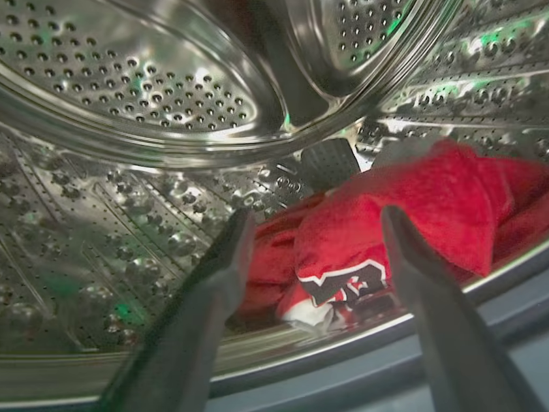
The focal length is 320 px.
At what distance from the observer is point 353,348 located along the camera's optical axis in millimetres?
181

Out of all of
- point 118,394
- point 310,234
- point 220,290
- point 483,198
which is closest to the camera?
point 118,394

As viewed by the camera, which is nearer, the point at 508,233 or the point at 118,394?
the point at 118,394

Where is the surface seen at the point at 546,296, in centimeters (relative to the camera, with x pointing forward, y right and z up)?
(13.3, 12.7, -4.4)

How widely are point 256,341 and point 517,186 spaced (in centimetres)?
17.1

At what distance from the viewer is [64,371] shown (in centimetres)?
15.7

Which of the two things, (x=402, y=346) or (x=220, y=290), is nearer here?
(x=220, y=290)

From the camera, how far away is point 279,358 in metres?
0.19

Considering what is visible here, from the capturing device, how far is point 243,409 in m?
0.17

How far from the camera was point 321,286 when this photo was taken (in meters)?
0.19

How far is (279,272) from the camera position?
0.749 ft

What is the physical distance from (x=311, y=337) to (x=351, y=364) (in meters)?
0.03

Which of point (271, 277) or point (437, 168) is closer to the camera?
point (437, 168)

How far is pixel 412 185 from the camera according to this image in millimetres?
157

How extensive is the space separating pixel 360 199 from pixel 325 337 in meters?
0.09

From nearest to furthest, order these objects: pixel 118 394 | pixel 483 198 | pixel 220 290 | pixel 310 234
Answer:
1. pixel 118 394
2. pixel 220 290
3. pixel 483 198
4. pixel 310 234

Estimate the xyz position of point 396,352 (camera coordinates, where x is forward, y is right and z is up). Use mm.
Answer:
(171, 67, -81)

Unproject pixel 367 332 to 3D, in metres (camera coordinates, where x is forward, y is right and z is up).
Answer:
(0.183, 0.054, -0.073)

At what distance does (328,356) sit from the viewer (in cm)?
18.2

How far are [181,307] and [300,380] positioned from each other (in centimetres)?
12.6

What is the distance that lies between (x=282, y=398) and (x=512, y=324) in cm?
12.2

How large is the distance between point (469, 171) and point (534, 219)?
4.3cm

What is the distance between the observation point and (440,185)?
153 millimetres
